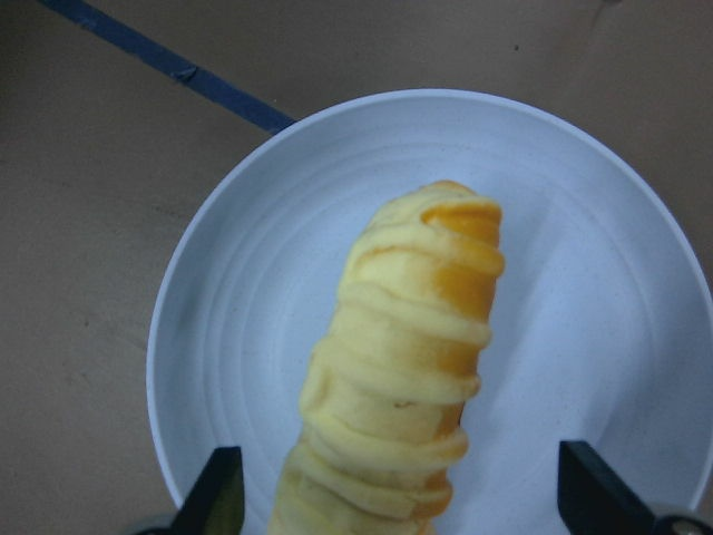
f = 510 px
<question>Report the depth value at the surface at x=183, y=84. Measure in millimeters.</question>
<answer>around 216 millimeters</answer>
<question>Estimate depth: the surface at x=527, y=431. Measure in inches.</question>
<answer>around 7.7 inches</answer>
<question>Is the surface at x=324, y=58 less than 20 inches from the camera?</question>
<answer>yes</answer>
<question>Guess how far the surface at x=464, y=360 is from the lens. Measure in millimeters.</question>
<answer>around 144 millimeters</answer>
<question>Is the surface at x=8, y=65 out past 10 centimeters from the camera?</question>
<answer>yes</answer>
